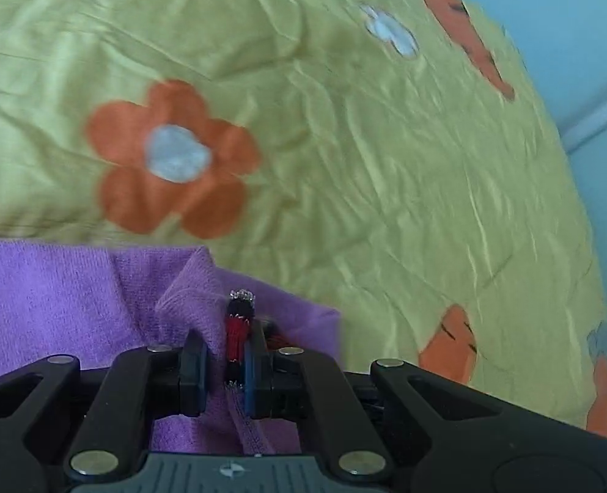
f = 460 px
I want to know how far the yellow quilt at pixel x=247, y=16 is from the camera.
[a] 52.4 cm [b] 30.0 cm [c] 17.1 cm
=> [b]
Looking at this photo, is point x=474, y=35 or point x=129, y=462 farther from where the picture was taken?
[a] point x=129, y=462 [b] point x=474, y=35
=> [b]
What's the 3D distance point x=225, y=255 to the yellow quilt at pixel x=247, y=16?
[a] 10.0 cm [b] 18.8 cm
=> [b]
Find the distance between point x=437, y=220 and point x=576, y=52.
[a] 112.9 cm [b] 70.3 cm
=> [b]
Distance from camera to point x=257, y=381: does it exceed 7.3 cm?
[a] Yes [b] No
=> [a]
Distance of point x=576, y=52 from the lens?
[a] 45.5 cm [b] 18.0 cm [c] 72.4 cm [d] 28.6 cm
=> [c]
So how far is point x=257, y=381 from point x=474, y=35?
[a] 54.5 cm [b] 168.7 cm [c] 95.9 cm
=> [a]
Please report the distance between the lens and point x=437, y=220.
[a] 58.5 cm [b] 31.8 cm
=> [b]
